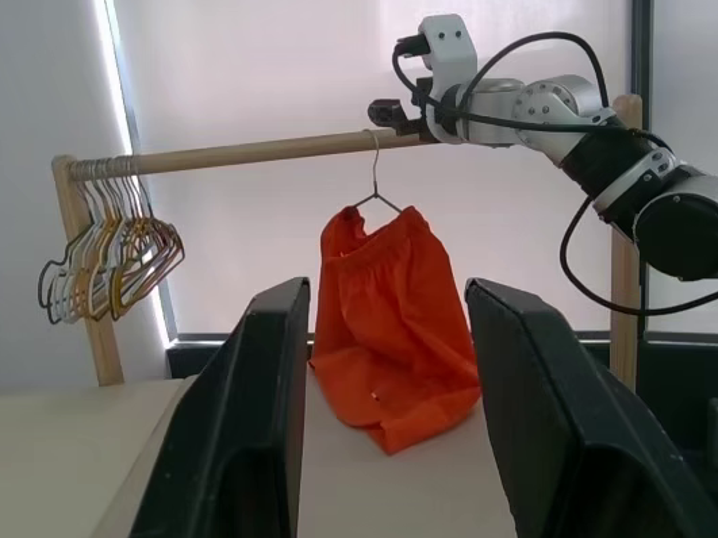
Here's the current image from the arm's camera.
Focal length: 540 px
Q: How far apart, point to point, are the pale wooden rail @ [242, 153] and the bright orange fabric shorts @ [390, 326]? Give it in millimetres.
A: about 332 mm
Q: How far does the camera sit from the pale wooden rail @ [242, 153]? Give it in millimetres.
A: about 770 mm
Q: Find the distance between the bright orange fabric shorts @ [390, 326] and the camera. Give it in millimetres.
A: about 682 mm
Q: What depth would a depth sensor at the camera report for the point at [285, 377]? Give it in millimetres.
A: about 69 mm
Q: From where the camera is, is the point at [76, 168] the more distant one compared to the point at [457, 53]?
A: yes
